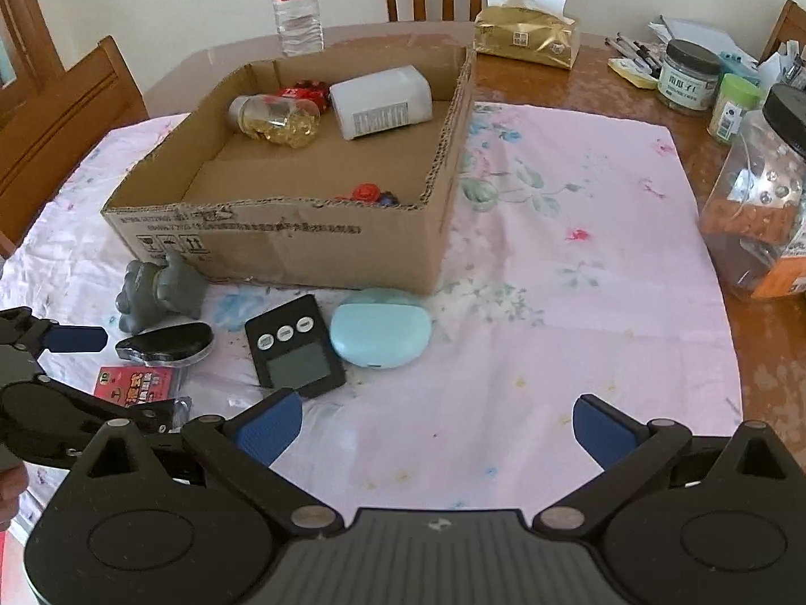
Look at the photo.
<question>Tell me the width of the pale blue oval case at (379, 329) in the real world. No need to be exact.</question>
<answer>6 cm</answer>
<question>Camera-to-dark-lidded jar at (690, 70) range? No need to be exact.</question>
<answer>36 cm</answer>
